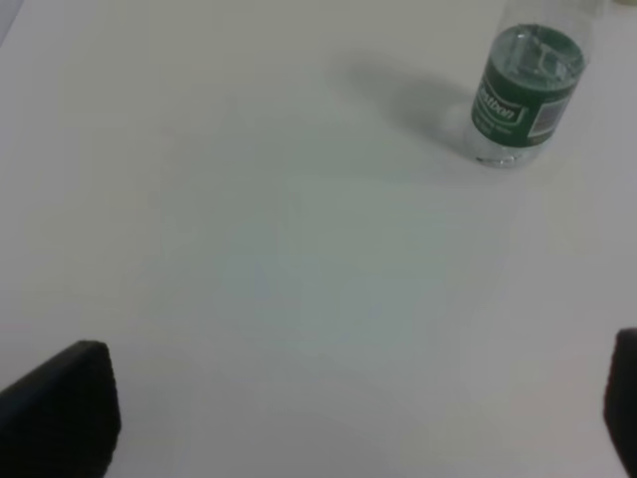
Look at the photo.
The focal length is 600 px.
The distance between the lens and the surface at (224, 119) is 0.449 meters.
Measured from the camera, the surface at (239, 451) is 0.298 meters away.
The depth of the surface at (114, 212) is 0.392 meters.
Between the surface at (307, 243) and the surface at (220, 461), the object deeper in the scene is the surface at (307, 243).
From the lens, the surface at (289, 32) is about 0.511 meters away.
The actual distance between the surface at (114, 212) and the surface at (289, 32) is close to 0.223 meters.
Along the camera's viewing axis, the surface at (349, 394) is 0.318 meters out.
